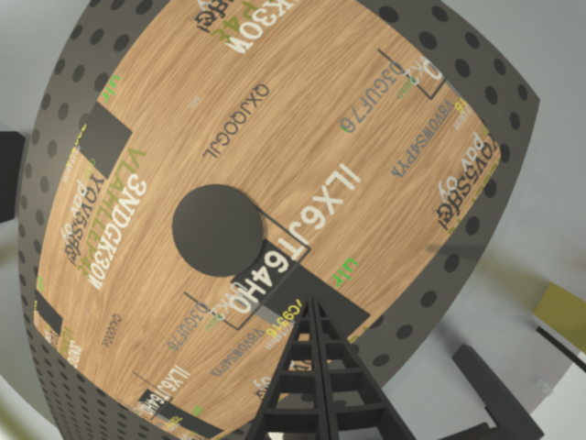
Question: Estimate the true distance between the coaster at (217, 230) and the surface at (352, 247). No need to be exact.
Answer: About 13 cm.

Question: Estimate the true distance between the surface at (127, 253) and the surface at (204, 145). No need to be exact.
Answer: About 15 cm.

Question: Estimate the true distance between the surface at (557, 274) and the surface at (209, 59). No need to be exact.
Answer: About 232 cm.

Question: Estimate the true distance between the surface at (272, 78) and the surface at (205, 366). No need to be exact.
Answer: About 33 cm.

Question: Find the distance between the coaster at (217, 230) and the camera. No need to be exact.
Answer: About 23 cm.

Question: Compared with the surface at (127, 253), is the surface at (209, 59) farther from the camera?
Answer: Nope.

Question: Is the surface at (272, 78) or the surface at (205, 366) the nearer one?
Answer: The surface at (272, 78).

